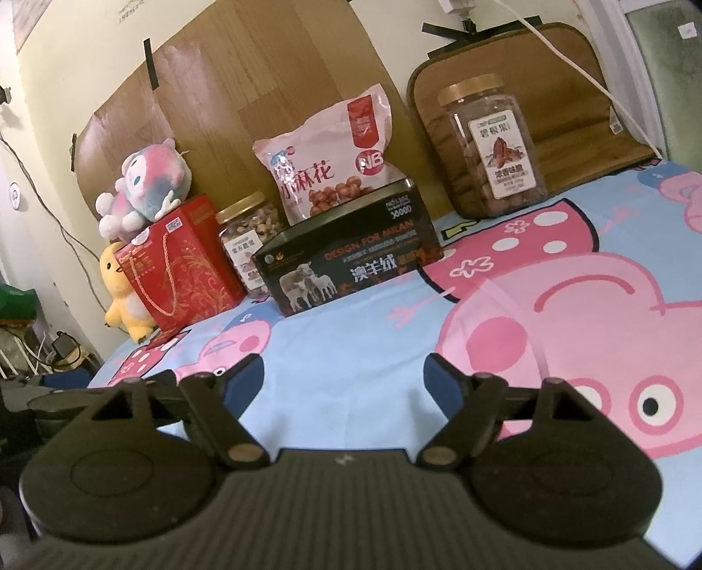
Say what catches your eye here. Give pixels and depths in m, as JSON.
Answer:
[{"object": "open dark tin box", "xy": [351, 259], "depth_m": 0.347}, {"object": "pink snack bag", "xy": [329, 171], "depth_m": 0.463}, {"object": "small nut jar", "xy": [250, 237], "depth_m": 0.476}, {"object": "red gift bag", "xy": [184, 268], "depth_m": 0.510}, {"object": "tall nut jar", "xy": [496, 145], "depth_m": 0.323}, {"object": "brown cushion", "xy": [571, 101], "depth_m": 0.379}]

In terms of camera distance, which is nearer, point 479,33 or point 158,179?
point 479,33

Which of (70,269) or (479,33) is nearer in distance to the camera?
(479,33)

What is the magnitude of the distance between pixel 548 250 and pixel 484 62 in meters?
0.349

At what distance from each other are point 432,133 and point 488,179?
0.171 meters

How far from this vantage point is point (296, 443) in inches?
7.57

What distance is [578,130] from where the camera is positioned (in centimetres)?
39.7

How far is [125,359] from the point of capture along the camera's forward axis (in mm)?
556

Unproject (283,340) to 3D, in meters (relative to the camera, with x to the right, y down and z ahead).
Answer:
(-0.063, 0.060, 0.335)

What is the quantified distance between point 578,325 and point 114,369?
73.2cm

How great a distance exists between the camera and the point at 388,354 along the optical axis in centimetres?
23.5

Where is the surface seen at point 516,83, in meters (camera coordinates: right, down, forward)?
(0.273, -0.315, 0.391)

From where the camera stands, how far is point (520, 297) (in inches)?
8.50

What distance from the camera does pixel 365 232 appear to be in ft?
1.097

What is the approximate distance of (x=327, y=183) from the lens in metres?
0.467

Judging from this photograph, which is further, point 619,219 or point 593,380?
point 619,219

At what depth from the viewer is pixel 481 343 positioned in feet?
0.644

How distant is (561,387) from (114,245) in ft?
2.410
